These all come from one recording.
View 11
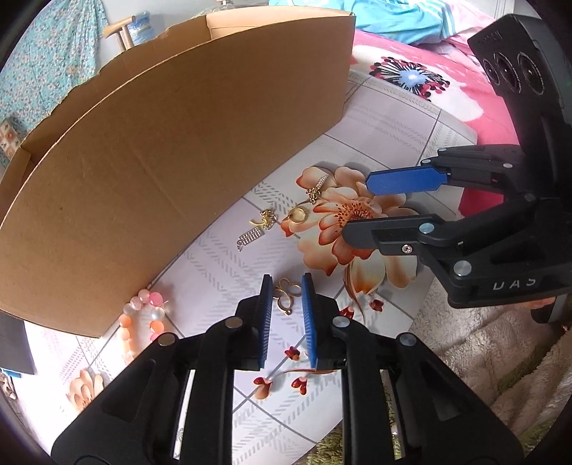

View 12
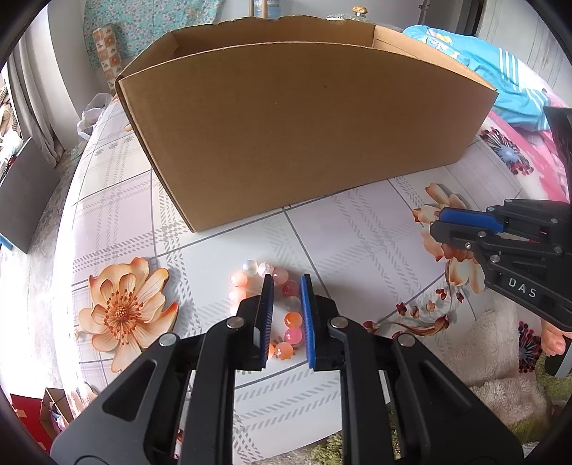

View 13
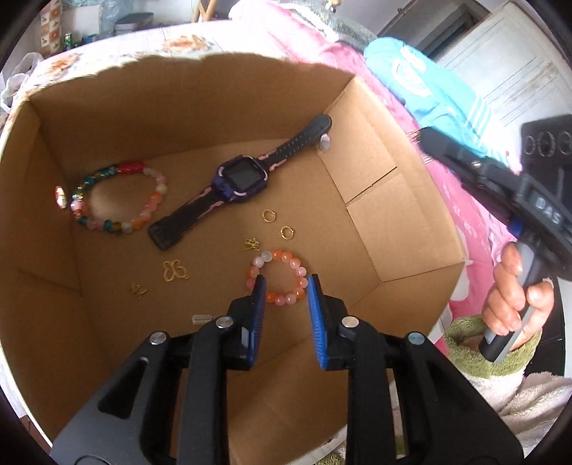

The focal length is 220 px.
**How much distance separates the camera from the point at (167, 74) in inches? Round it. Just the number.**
4

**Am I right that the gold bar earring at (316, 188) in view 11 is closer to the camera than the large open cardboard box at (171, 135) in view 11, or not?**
No

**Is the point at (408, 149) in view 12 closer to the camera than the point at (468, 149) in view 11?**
No

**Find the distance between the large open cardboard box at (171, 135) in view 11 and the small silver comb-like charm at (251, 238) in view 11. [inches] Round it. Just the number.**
3

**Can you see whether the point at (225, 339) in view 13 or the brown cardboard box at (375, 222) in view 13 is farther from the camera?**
brown cardboard box at (375, 222) in view 13

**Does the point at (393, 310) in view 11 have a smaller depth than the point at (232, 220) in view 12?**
Yes

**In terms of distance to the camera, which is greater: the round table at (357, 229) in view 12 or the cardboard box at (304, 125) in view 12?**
round table

